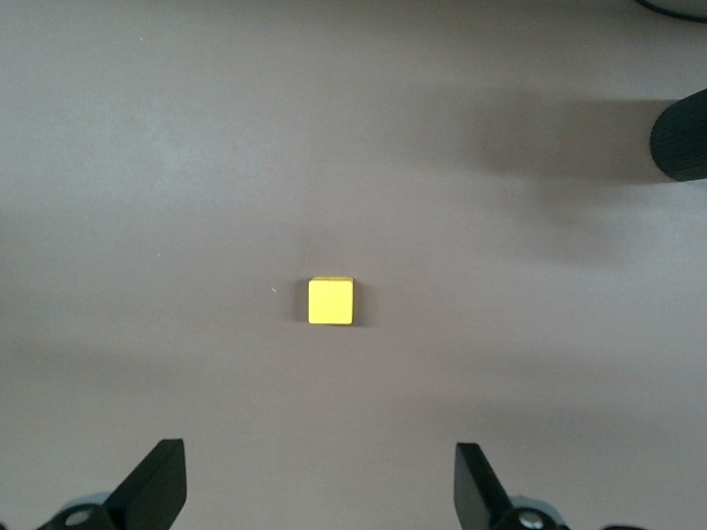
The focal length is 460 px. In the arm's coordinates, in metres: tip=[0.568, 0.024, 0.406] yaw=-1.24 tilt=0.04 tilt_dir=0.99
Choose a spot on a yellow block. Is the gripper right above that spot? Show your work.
Yellow block: pixel (332, 294)
Where the gripper would land: (349, 312)
Offset right in the image ≈ -0.020 m
Offset up in the image ≈ 0.022 m
Image right, in the arm's axes = (cos(yaw), sin(yaw)) = (cos(-1.24), sin(-1.24)) = (0.325, -0.946)
Image up, in the arm's axes = (-sin(yaw), cos(yaw)) = (0.946, 0.325)
Move = offset right × image right + offset up × image up = -0.020 × (0.325, -0.946) + 0.022 × (0.946, 0.325) = (0.014, 0.026) m
Goal = tip + move = (0.568, 0.024) + (0.014, 0.026) = (0.582, 0.050) m
Length of the move = √(0.014² + 0.026²) = 0.030 m
Lined up (within 0.02 m)? 0.030 ≥ 0.02, so no
